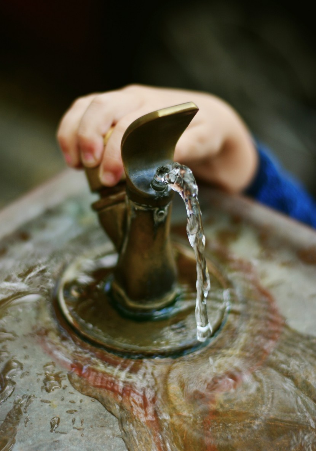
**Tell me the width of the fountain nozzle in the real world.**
approximately 0.035 m

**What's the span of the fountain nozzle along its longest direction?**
approximately 0.093 m

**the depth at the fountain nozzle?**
approximately 0.289 m

